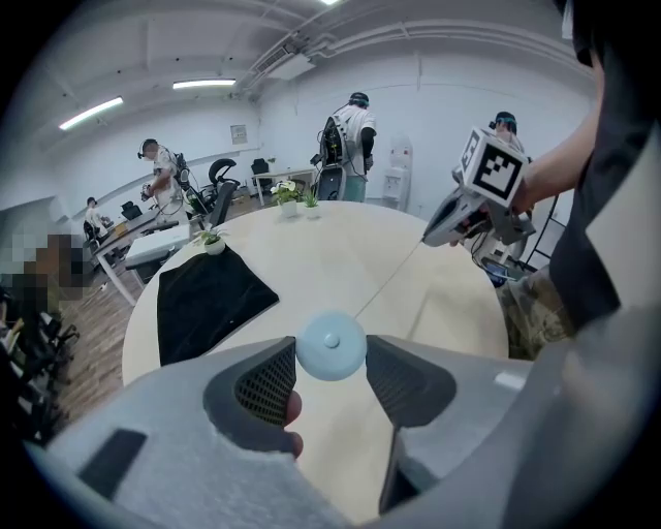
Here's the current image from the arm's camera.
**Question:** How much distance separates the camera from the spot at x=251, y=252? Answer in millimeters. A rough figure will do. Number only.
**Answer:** 416

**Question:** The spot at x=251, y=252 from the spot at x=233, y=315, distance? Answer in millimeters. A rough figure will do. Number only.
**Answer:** 229

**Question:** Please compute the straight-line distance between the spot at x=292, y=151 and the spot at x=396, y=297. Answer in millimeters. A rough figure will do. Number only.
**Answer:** 4262

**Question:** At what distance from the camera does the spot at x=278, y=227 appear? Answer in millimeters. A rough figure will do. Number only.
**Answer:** 548

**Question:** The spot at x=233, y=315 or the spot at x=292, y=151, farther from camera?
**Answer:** spot at x=292, y=151

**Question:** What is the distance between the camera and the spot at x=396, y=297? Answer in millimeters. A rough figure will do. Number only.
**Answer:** 270

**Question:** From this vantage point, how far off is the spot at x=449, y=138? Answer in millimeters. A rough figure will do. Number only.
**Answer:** 1494

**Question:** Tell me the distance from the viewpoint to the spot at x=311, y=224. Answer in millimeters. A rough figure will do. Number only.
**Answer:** 556

